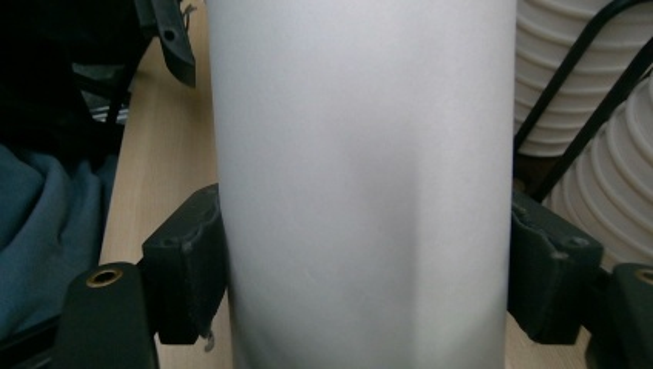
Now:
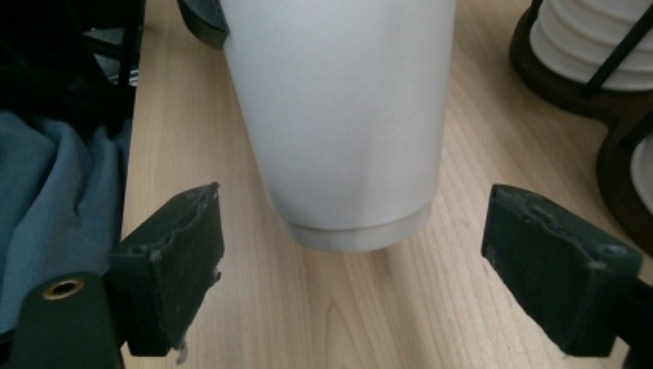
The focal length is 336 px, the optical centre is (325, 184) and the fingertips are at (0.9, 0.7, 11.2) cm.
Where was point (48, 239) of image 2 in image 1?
[32, 263]
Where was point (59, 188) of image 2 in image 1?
[45, 216]
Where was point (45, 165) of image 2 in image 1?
[33, 195]
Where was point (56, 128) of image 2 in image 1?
[44, 161]
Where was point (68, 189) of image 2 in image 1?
[53, 218]
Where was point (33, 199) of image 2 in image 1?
[19, 226]
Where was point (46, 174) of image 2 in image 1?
[34, 203]
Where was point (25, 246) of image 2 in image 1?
[10, 270]
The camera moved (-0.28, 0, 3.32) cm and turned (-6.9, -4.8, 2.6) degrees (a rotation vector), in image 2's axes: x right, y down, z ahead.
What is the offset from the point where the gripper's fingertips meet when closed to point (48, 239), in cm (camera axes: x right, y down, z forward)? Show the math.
In image 1: (32, 263)
Lens distortion: small
With the camera's turn undone = (32, 263) rotated by (6.9, 4.8, -2.6) degrees = (86, 229)
Parallax in x = 86 - 48 = 38 px
Pixels from centre = 86 - 325 = -239 px
Depth = (focal length · move right - pixels from centre · move ahead) / parallax = (336 · (-0.28) - (-239) · 3.32) / 38 = (-94.08 - (-793.48)) / 38 = 699.4 / 38 = 18.4 cm
Right of the camera ≈ -15.4 cm
Down from the camera ≈ 3.0 cm
Offset = (right, down, depth) - fingertips = (-15.4, 3.0, 18.4) - (0.9, 0.7, 11.2) = (-16.3, 2.3, 7.2) cm
Would the fingertips close on that exact spot? no
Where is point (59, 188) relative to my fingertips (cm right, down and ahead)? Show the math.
In image 1: (45, 216)
Lens distortion: small
With the camera's turn undone = (45, 216) rotated by (6.9, 4.8, -2.6) degrees = (92, 186)
Parallax in x = 92 - 59 = 33 px
Pixels from centre = 92 - 325 = -233 px
Depth = (focal length · move right - pixels from centre · move ahead) / parallax = (336 · (-0.28) - (-233) · 3.32) / 33 = (-94.08 - (-773.56)) / 33 = 679.48 / 33 = 20.6 cm
Right of the camera ≈ -16.5 cm
Down from the camera ≈ 0.3 cm
Offset = (right, down, depth) - fingertips = (-16.5, 0.3, 20.6) - (0.9, 0.7, 11.2) = (-17.4, -0.4, 9.4) cm
Would the fingertips close on that exact spot? no
